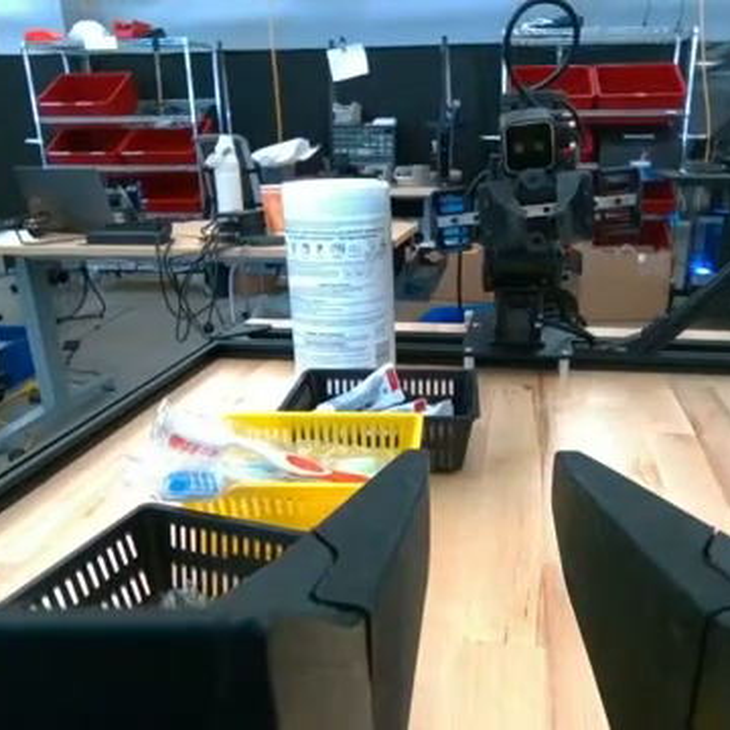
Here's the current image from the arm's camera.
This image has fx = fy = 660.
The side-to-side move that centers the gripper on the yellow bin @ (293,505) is 9 cm left.
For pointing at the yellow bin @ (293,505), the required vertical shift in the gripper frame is down.
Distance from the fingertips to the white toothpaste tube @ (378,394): 43 cm.
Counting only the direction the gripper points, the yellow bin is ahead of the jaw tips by 23 cm.
